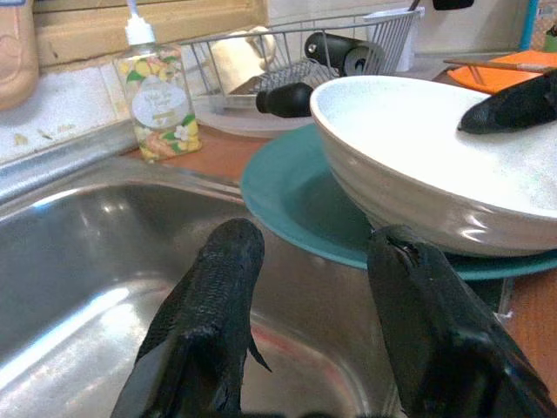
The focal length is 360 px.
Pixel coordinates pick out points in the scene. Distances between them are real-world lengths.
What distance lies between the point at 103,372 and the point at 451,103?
400mm

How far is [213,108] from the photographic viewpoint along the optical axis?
20.21 inches

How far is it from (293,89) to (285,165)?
0.176 m

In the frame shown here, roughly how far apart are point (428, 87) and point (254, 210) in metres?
0.166

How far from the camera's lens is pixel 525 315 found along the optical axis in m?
0.167

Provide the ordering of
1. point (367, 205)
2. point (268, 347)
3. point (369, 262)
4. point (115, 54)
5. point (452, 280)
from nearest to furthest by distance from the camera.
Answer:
point (452, 280), point (369, 262), point (367, 205), point (268, 347), point (115, 54)

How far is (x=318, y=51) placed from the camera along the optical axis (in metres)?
0.598

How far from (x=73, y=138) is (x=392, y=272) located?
470mm

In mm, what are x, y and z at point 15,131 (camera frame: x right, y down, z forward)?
(-302, -90, 390)

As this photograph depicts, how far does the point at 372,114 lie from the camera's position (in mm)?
252

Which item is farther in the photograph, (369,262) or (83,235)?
(83,235)

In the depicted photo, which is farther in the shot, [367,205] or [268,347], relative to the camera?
[268,347]

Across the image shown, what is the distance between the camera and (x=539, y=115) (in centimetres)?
21.4

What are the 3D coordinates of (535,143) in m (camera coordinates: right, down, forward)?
(0.161, -0.043, 0.220)

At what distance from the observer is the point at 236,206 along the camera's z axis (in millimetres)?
311

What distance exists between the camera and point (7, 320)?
33.6 centimetres

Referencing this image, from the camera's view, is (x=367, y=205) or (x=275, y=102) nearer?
(x=367, y=205)

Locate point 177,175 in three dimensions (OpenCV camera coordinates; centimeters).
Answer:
(-11.0, -3.6, 36.7)

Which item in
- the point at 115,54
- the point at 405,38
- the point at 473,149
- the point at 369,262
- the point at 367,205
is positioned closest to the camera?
the point at 369,262

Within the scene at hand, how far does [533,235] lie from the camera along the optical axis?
13.2cm

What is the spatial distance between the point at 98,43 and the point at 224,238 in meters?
0.481

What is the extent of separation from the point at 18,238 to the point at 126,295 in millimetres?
128

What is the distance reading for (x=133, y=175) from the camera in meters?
0.380
